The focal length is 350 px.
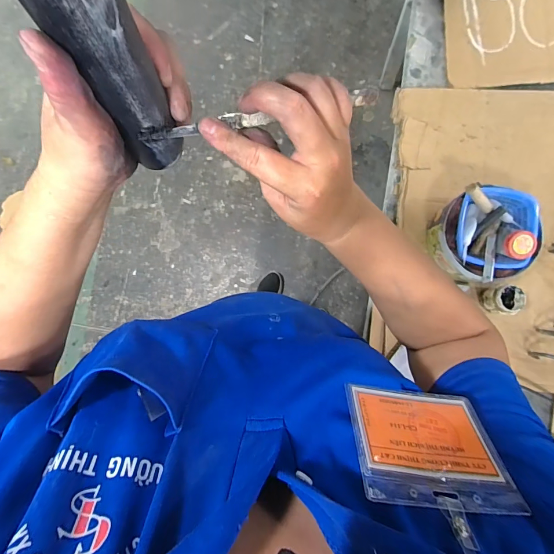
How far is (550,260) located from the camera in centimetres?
74.2

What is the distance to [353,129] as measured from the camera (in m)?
1.40

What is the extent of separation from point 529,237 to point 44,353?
0.77 m

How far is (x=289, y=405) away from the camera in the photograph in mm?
256

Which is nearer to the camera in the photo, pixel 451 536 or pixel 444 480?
pixel 451 536

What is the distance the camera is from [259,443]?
22.6cm

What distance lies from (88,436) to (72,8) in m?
0.22

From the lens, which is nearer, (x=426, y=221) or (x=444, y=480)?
(x=444, y=480)

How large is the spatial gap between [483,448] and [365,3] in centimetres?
176.6

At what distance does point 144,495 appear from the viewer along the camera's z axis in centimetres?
19.8

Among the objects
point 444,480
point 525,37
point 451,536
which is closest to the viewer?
point 451,536

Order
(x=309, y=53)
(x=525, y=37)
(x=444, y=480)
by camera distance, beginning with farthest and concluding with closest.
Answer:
(x=309, y=53) > (x=525, y=37) > (x=444, y=480)

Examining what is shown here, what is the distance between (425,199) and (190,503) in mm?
748

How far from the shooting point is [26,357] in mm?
301

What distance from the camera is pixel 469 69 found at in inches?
30.71

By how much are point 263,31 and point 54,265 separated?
162.0 centimetres

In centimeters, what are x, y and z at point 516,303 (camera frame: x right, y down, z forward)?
(47.0, 5.3, 68.5)

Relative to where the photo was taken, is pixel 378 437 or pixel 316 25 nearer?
pixel 378 437

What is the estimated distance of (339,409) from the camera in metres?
0.26

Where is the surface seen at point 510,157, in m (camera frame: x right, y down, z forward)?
(0.512, -0.261, 0.766)

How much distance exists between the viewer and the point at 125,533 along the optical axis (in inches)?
7.08

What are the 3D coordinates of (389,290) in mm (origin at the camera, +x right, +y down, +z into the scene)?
(109, 13, 338)

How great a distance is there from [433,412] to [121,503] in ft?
0.71
